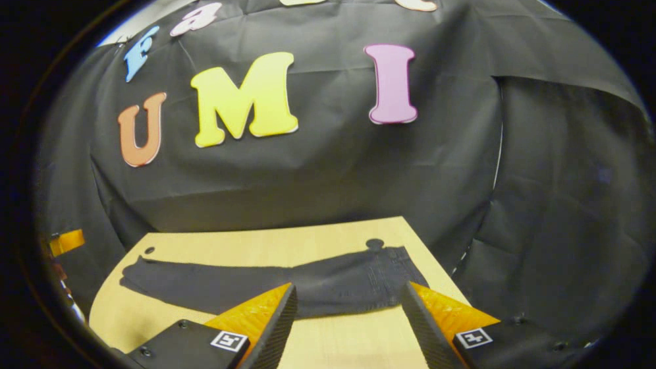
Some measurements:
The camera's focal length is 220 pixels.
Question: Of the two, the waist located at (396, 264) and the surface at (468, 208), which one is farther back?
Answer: Between the waist located at (396, 264) and the surface at (468, 208), the object deeper in the scene is the surface at (468, 208).

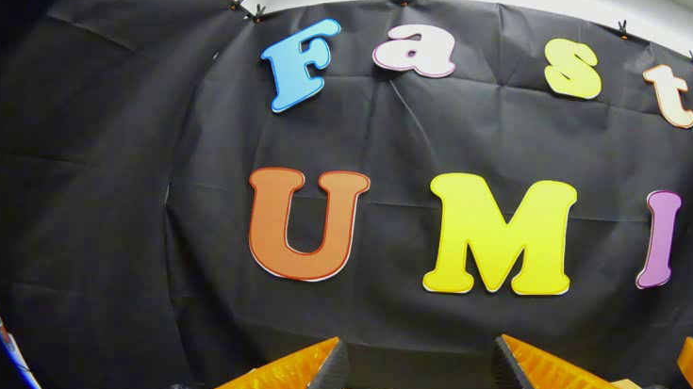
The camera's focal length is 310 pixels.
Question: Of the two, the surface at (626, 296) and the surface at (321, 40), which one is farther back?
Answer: Between the surface at (626, 296) and the surface at (321, 40), the object deeper in the scene is the surface at (321, 40).

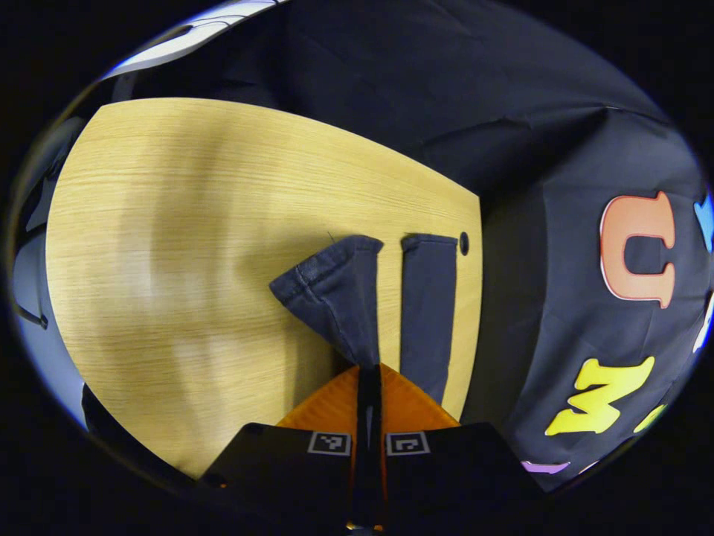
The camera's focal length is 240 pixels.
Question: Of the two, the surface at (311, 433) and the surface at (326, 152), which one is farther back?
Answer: Between the surface at (311, 433) and the surface at (326, 152), the object deeper in the scene is the surface at (326, 152).

